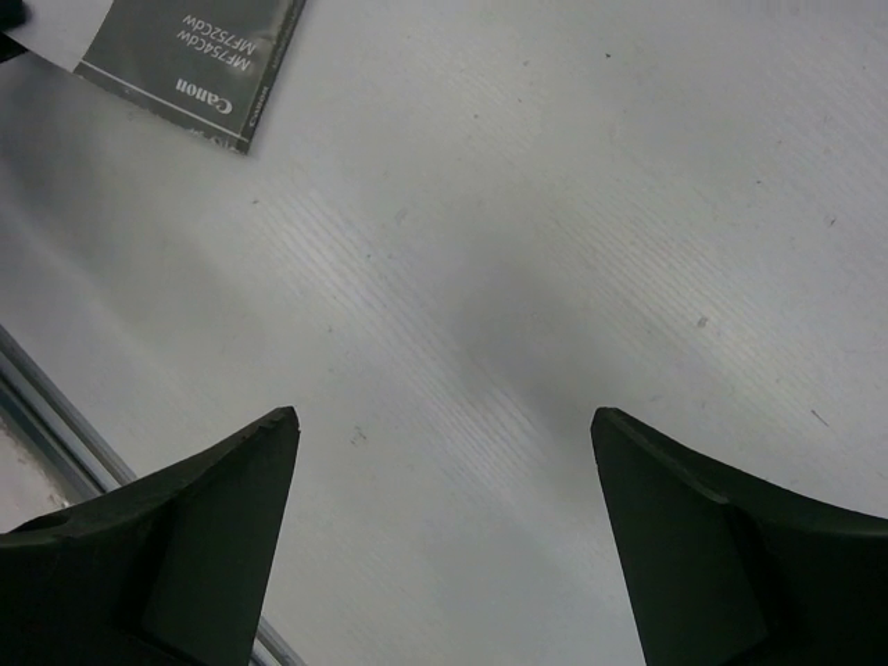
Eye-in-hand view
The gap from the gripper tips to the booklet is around 0.24 m.
